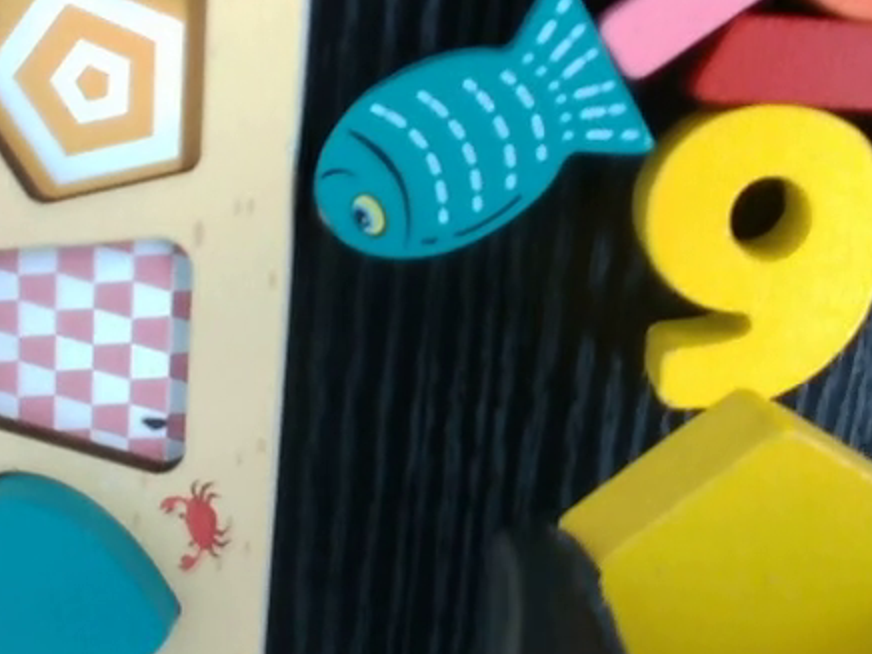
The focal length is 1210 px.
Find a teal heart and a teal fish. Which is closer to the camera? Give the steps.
Teal heart: at (51, 591), depth ≈ 17.4 cm
Teal fish: at (473, 139), depth ≈ 14.7 cm
Compare the depths: 14.7 < 17.4
Closer: teal fish
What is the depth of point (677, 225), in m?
0.145
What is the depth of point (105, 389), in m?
0.173
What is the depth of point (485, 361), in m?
0.167
